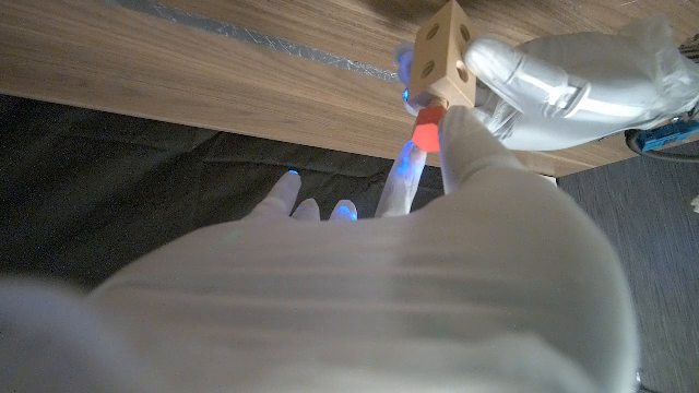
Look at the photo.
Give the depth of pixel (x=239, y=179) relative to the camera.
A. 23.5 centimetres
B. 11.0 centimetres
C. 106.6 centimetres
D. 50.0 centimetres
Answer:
D
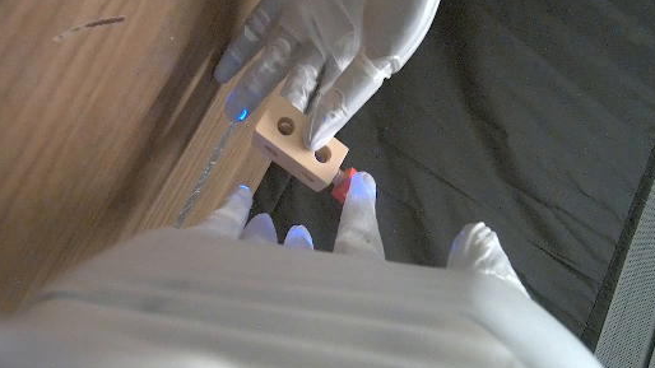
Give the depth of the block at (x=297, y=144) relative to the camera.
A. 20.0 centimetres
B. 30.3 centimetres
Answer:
A
